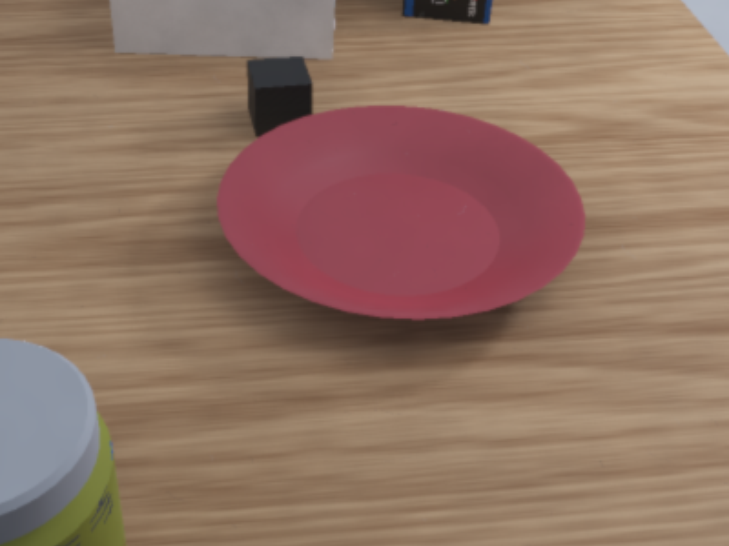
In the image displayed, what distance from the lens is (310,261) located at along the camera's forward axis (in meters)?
0.574

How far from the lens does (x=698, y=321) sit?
1.829ft

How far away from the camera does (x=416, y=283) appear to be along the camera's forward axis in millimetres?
564

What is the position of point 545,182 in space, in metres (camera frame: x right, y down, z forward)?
(0.097, -0.049, 0.611)

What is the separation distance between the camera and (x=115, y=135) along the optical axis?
66.7cm

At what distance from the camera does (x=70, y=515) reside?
0.999 ft

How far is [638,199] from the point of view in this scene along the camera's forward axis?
0.637 metres

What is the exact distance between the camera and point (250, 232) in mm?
569

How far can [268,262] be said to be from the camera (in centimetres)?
54.8

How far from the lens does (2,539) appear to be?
290mm

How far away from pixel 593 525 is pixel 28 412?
0.244 meters

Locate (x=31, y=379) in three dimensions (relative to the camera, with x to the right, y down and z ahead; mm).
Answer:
(-96, 31, 320)

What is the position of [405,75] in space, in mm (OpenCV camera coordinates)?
(27, -130, 738)
